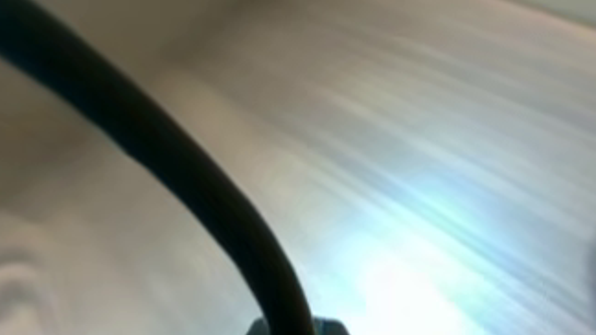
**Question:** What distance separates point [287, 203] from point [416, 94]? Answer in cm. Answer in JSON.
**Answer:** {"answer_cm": 16.8}

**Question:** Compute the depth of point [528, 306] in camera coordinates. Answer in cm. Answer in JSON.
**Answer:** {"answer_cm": 42.7}

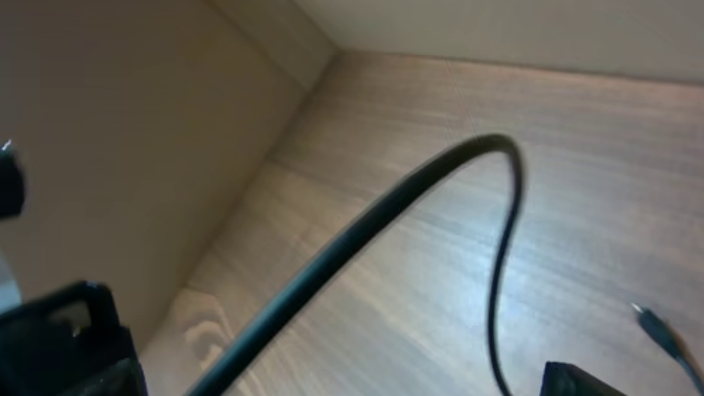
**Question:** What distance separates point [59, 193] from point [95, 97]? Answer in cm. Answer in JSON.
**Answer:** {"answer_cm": 17.1}

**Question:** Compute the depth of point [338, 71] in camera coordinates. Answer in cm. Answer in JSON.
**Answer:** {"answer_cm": 93.5}

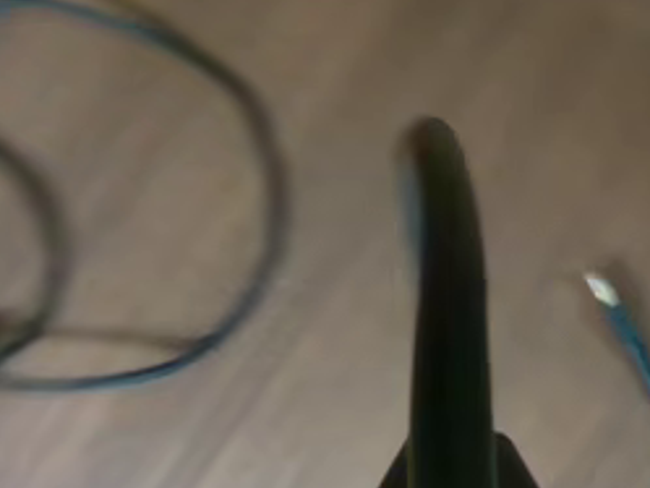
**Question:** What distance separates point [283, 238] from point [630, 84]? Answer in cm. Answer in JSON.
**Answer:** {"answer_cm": 18.2}

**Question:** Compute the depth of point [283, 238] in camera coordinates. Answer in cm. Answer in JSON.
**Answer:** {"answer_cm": 42.2}

